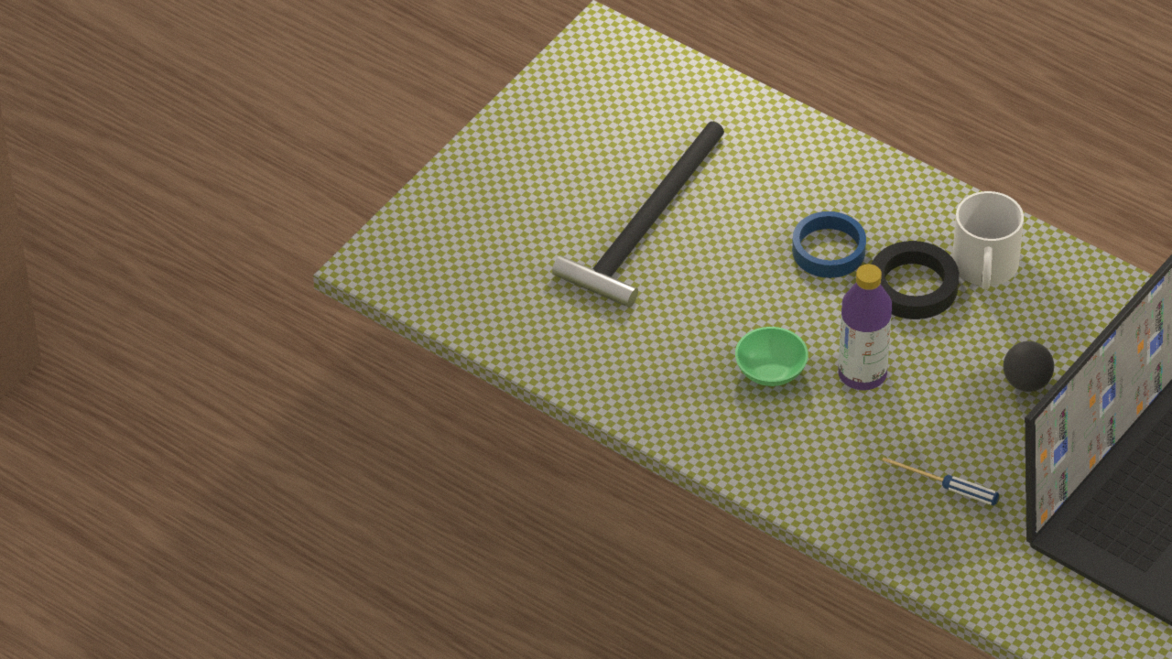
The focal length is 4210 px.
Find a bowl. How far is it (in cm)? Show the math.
Location: (771, 355)
Edges: (735, 356), (808, 356)
Size in pixels = 808 - 735 = 73 px
Real size: about 8.9 cm
Distance from the camera = focal length * real size / size in pixels = 4210 * 8.9 / 73 = 513.3 cm
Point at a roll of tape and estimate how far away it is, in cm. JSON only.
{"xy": [927, 259], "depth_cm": 530.6}
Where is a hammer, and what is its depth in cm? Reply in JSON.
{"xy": [638, 226], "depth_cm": 533.2}
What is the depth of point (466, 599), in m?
5.763
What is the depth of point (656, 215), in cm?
535.6
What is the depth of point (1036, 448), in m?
4.901
